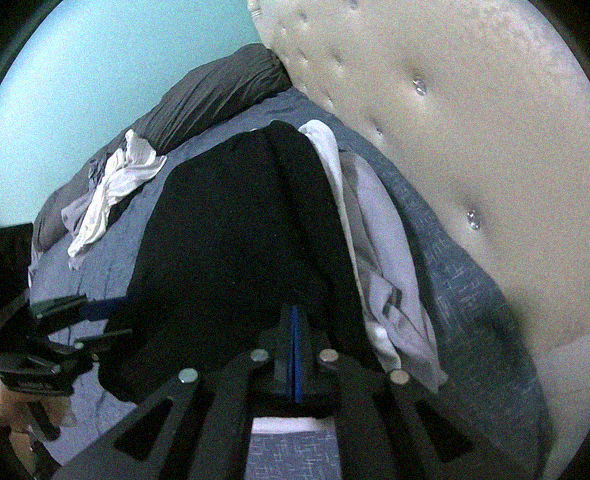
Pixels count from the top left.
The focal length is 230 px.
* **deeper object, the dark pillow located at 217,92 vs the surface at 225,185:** dark pillow located at 217,92
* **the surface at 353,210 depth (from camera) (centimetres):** 17
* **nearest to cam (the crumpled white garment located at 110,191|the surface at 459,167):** surface at 459,167
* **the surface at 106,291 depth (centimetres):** 40
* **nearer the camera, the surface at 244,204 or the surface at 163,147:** surface at 244,204
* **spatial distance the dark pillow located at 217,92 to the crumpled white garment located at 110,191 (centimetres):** 50
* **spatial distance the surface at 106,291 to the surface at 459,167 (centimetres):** 66
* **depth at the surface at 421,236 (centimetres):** 19
